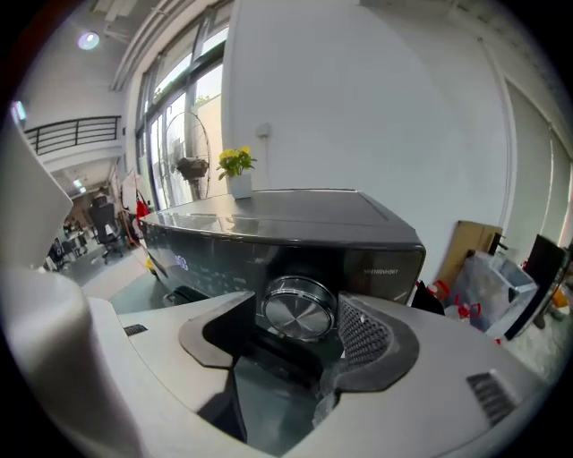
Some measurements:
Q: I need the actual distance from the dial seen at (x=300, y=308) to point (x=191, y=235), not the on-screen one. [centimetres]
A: It's about 14.1 cm.
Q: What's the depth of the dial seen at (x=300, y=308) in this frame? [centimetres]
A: Estimated at 9.4 cm.
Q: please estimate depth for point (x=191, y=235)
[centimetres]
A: 13.6 cm.
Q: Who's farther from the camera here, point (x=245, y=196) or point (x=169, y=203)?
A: I'd go with point (x=169, y=203).
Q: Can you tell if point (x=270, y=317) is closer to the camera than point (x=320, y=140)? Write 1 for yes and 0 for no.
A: 1
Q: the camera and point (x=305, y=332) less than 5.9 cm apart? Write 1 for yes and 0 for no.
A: 0
